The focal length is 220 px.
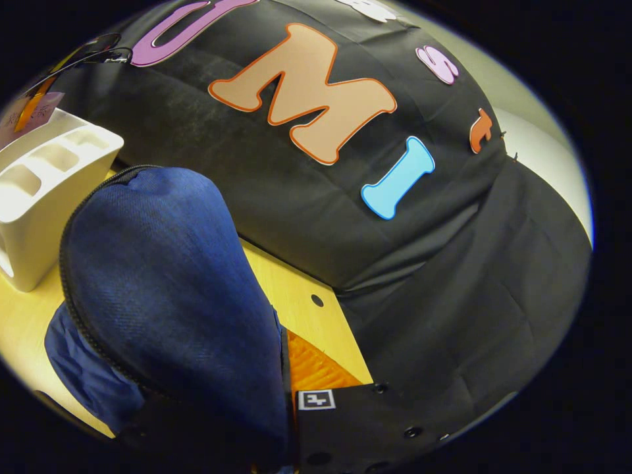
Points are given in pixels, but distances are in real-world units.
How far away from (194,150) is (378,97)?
18.38 inches

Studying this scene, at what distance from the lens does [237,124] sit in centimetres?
38.3

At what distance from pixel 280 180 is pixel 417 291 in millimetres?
807

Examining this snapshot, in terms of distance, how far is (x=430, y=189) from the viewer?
2.153 feet

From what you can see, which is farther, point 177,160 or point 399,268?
point 399,268

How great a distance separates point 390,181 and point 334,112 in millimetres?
282

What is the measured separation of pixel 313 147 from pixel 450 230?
72.5 centimetres

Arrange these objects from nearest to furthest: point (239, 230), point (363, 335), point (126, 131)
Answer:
point (126, 131) < point (239, 230) < point (363, 335)

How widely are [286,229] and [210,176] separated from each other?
0.873 ft

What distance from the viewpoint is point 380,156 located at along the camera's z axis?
1.755 ft

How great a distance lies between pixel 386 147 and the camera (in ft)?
1.710

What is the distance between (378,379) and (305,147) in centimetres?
113.1

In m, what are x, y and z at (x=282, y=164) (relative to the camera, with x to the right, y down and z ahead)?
(-0.076, -0.196, 0.479)

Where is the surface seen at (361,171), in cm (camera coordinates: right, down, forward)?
(12.8, -20.1, 54.9)

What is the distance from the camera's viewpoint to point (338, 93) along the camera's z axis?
378 millimetres

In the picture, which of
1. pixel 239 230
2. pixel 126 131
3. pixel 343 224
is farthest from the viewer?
pixel 343 224

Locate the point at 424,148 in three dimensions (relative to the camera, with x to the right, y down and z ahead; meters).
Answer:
(0.353, -0.309, 0.552)

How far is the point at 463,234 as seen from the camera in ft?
2.705

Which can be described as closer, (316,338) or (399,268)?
(316,338)

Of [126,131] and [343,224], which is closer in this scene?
[126,131]

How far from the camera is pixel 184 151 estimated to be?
1.258 feet

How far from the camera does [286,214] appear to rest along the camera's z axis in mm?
567

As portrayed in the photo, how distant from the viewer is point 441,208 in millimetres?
724
